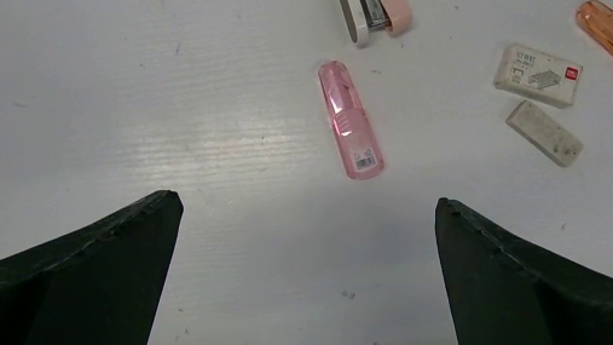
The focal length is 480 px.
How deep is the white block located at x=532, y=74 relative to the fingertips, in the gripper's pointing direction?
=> 173 mm
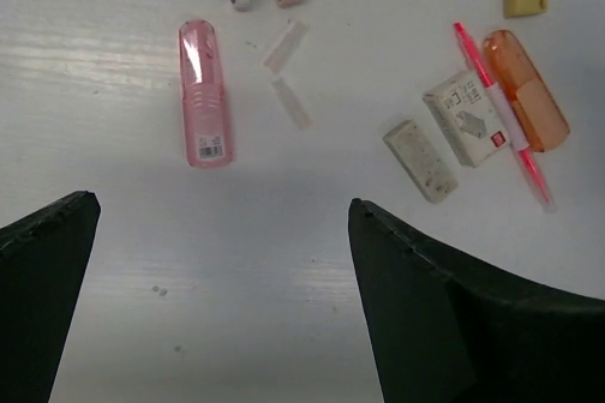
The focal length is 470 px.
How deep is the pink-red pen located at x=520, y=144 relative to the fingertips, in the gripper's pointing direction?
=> 116 mm
